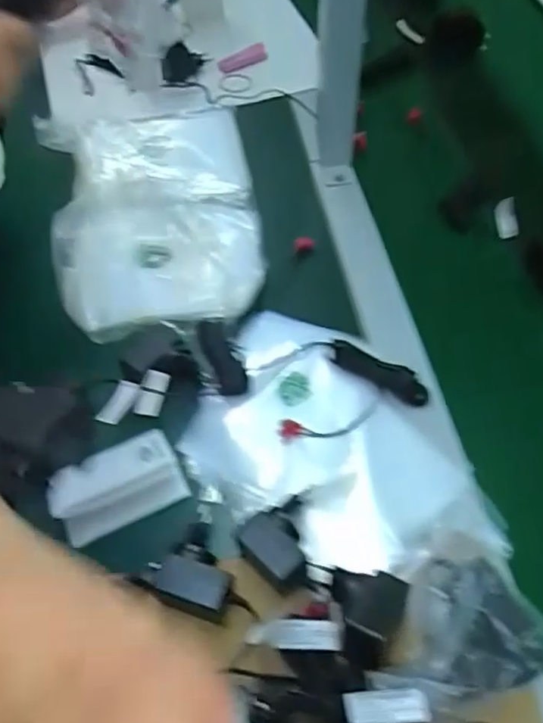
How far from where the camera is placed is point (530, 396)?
2.234ft

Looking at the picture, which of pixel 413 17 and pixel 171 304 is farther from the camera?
pixel 413 17

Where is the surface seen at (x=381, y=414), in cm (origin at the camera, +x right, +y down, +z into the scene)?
(10.0, 4.8, 55.5)

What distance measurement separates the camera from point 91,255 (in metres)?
0.647

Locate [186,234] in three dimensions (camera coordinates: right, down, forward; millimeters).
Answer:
(-94, -141, 674)

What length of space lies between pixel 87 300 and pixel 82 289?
14mm

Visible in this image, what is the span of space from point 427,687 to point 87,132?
0.710m

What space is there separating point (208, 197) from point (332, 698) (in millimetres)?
528

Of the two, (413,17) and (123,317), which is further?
(413,17)

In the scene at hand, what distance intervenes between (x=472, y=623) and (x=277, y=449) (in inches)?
8.40

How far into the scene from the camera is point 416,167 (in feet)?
2.412

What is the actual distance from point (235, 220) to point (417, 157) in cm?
23.8

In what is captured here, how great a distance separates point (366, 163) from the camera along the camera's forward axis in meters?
0.745

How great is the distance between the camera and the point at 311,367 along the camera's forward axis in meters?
0.584

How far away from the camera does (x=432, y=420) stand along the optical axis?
1.827 ft

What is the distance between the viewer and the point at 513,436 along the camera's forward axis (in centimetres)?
69.1

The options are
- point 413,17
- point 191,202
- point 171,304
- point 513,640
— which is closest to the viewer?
point 513,640

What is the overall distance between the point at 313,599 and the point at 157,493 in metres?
0.156

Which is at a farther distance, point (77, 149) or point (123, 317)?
point (77, 149)

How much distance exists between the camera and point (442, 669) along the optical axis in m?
0.399

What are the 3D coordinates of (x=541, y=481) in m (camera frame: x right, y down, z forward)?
(0.313, 0.139, 0.703)

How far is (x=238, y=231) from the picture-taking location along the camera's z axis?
2.221 ft

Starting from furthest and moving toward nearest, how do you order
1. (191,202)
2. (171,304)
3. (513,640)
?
(191,202)
(171,304)
(513,640)
